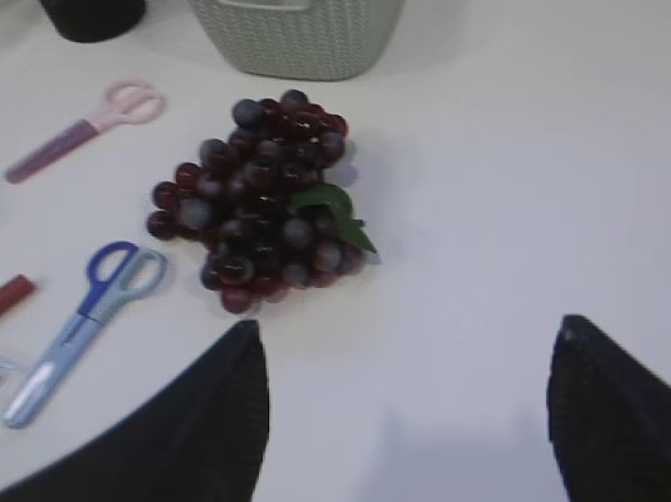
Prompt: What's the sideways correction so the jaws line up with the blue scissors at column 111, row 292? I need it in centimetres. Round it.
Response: 17 centimetres to the left, roughly.

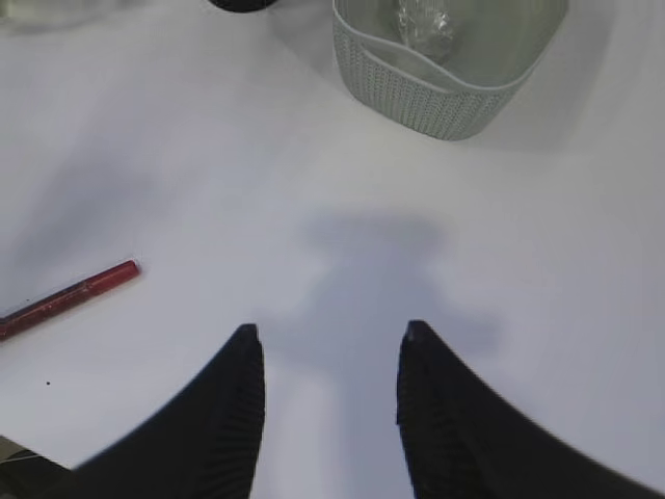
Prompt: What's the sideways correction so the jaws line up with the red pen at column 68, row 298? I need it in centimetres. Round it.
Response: 18 centimetres to the left, roughly.

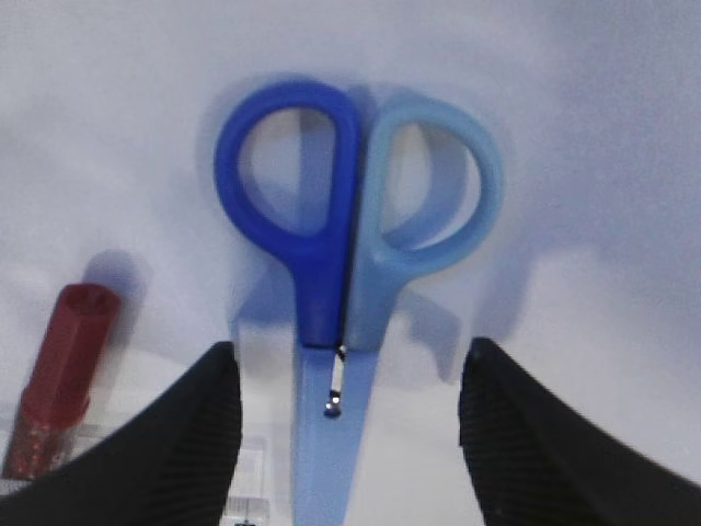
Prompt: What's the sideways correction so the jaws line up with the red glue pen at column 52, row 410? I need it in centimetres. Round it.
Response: 6 centimetres to the left, roughly.

